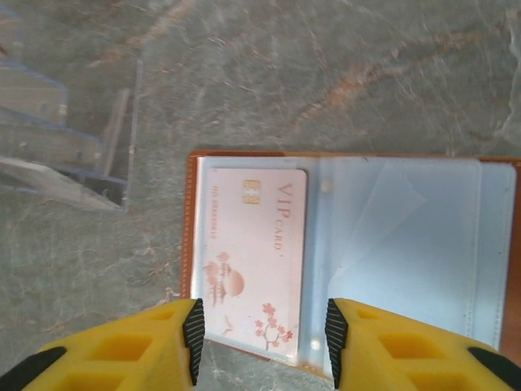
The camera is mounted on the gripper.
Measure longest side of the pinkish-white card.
approx. 87 mm
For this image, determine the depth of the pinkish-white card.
approx. 154 mm
